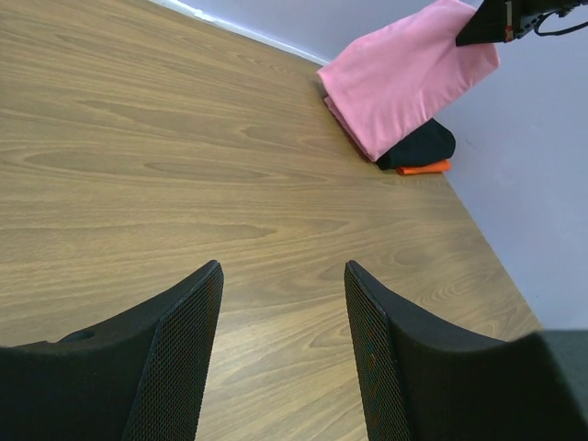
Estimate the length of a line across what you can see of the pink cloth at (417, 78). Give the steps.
Physical size ~ 16.6 cm
Edge pixels: (380, 29), (440, 109)
Size in pixels = sqrt((440 - 380)**2 + (109 - 29)**2) = 100 px
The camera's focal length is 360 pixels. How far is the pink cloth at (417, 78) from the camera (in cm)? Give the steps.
Distance = focal length * physical size / size in pixels = 360 * 16.6 / 100 = 59.8 cm
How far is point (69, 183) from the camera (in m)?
0.29
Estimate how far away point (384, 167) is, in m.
0.65
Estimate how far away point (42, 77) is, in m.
0.34
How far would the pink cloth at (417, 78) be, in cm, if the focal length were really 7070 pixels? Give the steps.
Distance = focal length * physical size / size in pixels = 7070 * 16.6 / 100 = 1173.6 cm
